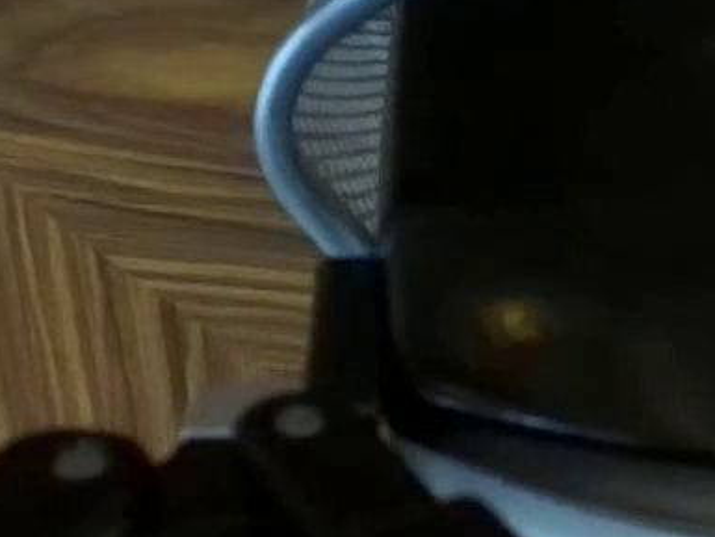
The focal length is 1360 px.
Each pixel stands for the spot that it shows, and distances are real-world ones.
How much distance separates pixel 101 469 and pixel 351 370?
0.098ft

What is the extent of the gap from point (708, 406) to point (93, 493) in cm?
6.4

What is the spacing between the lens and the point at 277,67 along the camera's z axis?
16.2 cm

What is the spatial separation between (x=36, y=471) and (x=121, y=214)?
18.4 cm

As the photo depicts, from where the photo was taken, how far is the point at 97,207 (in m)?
0.293

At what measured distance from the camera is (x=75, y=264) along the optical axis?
0.989 ft

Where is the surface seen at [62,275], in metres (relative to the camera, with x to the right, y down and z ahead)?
(-0.065, 0.001, 0.303)

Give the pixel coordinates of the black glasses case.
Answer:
[619, 130]

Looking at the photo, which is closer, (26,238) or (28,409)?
(26,238)

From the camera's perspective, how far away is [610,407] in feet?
0.457

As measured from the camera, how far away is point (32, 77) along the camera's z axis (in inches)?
10.79

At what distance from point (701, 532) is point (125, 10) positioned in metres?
0.170

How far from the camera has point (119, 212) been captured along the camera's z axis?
0.294 m

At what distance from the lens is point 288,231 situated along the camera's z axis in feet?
0.979

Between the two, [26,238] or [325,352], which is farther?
[26,238]

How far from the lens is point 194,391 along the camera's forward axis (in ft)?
1.063

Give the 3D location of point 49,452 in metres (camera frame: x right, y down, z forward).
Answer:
(-0.026, 0.015, 0.116)

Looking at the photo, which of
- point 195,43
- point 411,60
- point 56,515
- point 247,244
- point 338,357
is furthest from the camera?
point 247,244
